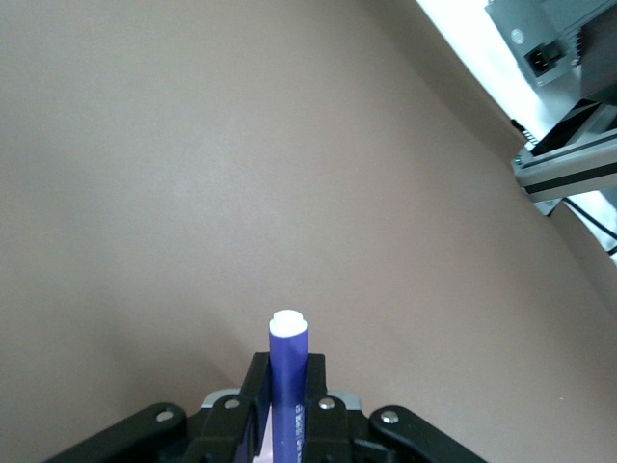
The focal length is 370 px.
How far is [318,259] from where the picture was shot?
1.157 ft

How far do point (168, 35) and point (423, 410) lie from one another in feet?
1.406

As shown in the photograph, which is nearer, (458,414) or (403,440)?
(403,440)

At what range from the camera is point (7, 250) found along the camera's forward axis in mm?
291

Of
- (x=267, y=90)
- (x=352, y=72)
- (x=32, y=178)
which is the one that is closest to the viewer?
(x=32, y=178)

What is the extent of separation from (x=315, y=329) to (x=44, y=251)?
0.235 m

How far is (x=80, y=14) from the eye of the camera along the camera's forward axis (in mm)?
319

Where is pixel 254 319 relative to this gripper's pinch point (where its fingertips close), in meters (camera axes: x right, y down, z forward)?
(-0.040, 0.013, 0.169)

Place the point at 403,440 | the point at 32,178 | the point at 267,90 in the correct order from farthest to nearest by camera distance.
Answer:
the point at 267,90, the point at 32,178, the point at 403,440

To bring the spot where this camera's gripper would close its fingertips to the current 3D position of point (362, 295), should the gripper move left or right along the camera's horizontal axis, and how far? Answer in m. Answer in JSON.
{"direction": "right", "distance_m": 0.060}

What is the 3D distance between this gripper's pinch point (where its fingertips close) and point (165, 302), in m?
0.190

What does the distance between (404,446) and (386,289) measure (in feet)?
0.897

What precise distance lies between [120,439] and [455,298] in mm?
348

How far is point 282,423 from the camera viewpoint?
15.4cm

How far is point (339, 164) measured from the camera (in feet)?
1.201

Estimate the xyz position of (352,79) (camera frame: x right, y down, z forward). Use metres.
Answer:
(0.041, -0.158, 0.377)

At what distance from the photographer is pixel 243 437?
0.342 ft

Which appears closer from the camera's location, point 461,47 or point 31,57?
point 31,57

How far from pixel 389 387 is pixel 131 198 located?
11.53 inches

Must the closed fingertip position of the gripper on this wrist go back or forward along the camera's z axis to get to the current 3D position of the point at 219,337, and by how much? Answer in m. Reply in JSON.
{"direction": "forward", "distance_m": 0.160}

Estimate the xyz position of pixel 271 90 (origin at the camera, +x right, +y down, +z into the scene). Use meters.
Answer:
(-0.038, -0.139, 0.356)

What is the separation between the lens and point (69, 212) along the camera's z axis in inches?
11.96

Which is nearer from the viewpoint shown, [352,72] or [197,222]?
[197,222]

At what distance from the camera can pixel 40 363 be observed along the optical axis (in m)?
0.290

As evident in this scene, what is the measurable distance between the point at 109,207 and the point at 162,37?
161 mm

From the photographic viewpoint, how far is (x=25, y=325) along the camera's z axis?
0.289 m

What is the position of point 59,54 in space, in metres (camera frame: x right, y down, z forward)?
(-0.213, -0.153, 0.312)
